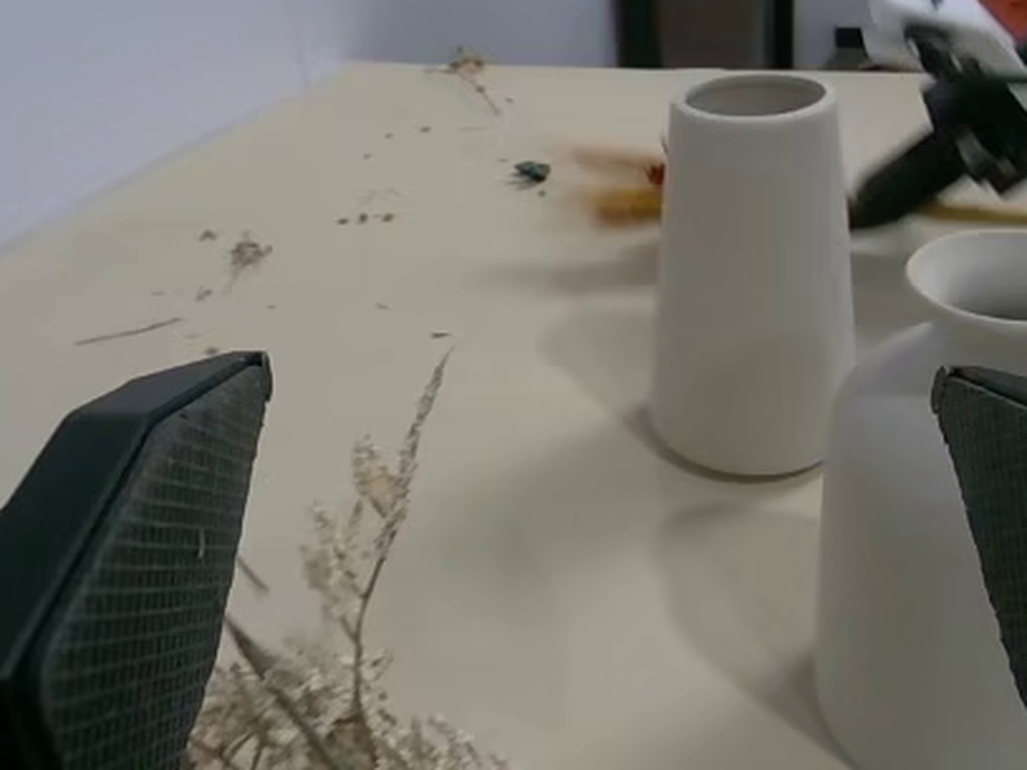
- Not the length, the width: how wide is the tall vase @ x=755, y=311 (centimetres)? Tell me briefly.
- Maybe 6.7 centimeters.
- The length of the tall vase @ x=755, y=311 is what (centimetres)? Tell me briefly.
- Estimated 14.6 centimeters.
